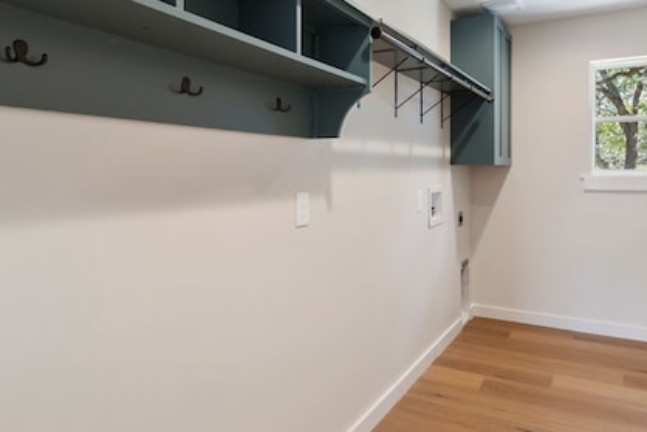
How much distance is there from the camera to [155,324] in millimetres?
1280

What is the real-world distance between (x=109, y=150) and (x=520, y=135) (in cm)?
342

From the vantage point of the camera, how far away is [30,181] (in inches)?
39.0

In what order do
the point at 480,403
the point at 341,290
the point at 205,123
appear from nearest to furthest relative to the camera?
the point at 205,123 < the point at 341,290 < the point at 480,403

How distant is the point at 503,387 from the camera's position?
2.77 metres

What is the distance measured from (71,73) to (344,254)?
1.33 metres

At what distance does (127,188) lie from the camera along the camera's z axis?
118 centimetres

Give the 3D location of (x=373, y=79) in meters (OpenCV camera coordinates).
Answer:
(0.25, -0.66, 2.21)

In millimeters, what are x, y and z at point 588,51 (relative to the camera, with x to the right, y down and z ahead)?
(2045, -1261, 3379)

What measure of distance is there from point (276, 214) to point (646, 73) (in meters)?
3.22

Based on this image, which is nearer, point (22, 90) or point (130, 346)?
point (22, 90)

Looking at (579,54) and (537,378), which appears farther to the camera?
(579,54)

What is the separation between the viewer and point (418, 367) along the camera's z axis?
2.92m

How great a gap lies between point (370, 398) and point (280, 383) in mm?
804

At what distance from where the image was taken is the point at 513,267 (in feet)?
12.8

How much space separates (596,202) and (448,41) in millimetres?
1698

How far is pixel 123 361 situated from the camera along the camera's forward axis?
1.21m

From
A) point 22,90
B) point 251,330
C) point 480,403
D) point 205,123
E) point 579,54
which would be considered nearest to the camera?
point 22,90

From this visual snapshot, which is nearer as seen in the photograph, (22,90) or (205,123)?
(22,90)

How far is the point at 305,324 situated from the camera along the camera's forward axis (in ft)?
6.13

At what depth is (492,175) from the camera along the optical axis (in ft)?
12.7

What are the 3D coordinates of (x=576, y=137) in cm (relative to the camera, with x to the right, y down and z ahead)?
(199, -62, 350)

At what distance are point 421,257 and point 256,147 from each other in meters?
1.67
